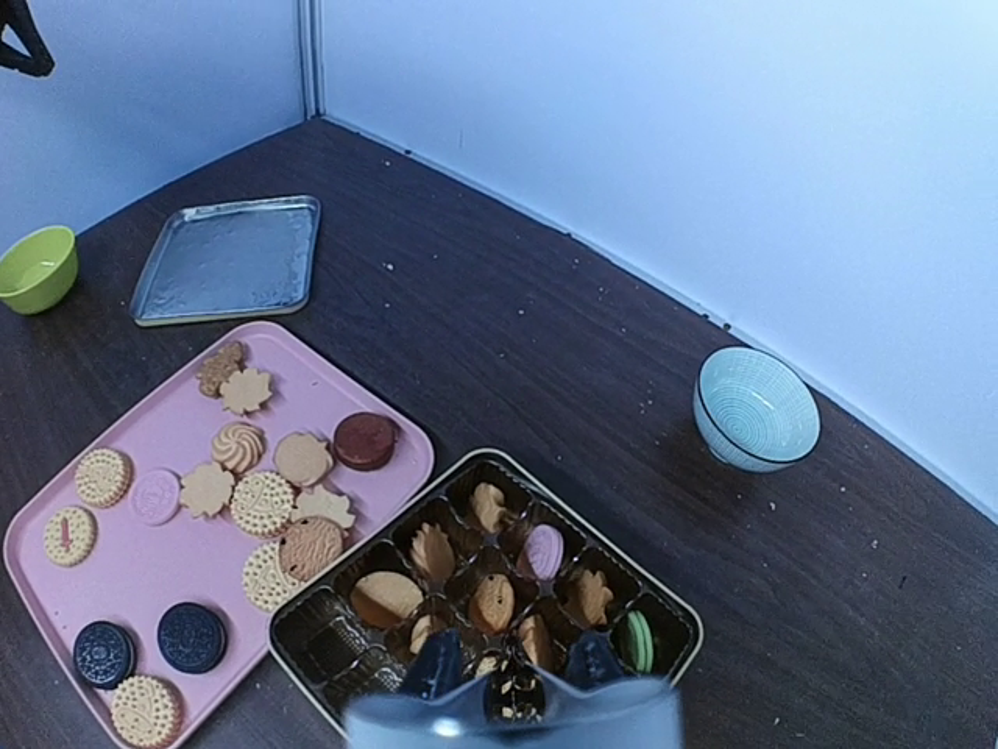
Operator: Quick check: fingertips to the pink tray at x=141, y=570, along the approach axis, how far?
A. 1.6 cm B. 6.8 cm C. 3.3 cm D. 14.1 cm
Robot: D. 14.1 cm
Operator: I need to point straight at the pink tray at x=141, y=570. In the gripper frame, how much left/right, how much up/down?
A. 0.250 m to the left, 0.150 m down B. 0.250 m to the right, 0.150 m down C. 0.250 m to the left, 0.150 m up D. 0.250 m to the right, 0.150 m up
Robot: A. 0.250 m to the left, 0.150 m down
